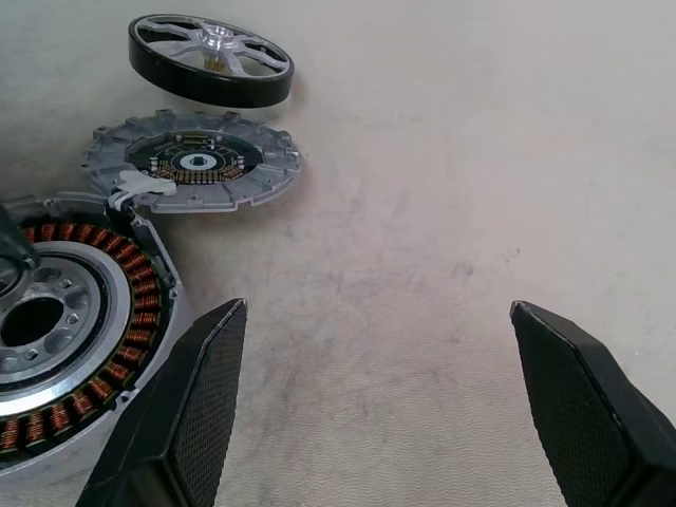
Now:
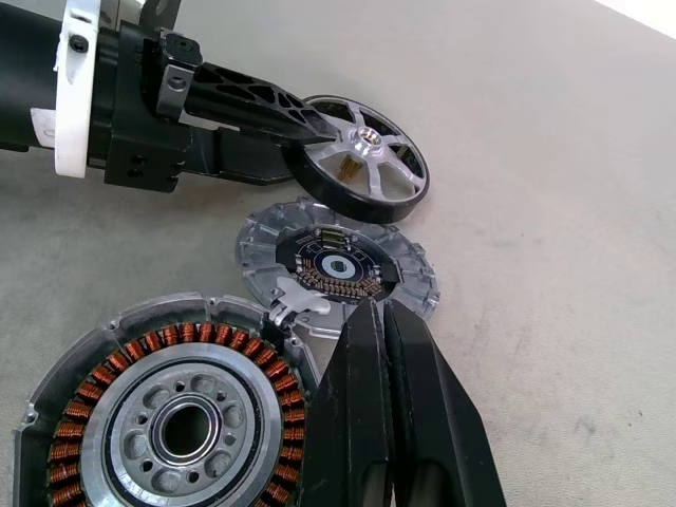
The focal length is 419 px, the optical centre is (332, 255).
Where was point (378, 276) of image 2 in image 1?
[241, 164]
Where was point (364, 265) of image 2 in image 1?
[228, 158]
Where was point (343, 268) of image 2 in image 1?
[203, 162]
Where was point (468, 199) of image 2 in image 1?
[346, 93]
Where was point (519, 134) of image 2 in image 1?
[400, 32]
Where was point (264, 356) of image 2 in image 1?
[113, 243]
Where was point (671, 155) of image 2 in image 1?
[554, 32]
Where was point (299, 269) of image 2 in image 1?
[153, 168]
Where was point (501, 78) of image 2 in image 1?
out of view
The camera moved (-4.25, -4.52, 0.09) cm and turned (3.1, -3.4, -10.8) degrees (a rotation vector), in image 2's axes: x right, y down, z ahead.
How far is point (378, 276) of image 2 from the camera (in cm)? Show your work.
Same point in image 1: (241, 164)
Lens distortion: small
Corrected for the turn = (241, 164) rotated by (-3.1, 3.4, 10.8) degrees = (284, 175)
Shift in y = 175 - 276 = -101 px
Pixels from centre = 175 - 255 = -80 px
Depth = (focal length · move down - pixels from centre · move ahead) / shift = (419 · (-4.52) - (-80) · 0.09) / (-101) = (-1893.88 - (-7.2)) / (-101) = -1886.68 / (-101) = 18.7 cm
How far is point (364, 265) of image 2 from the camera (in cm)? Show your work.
Same point in image 1: (228, 158)
Lens distortion: small
Corrected for the turn = (228, 158) rotated by (-3.1, 3.4, 10.8) degrees = (272, 167)
Shift in y = 167 - 265 = -98 px
Pixels from centre = 167 - 255 = -88 px
Depth = (focal length · move down - pixels from centre · move ahead) / shift = (419 · (-4.52) - (-88) · 0.09) / (-98) = (-1893.88 - (-7.92)) / (-98) = -1885.96 / (-98) = 19.2 cm
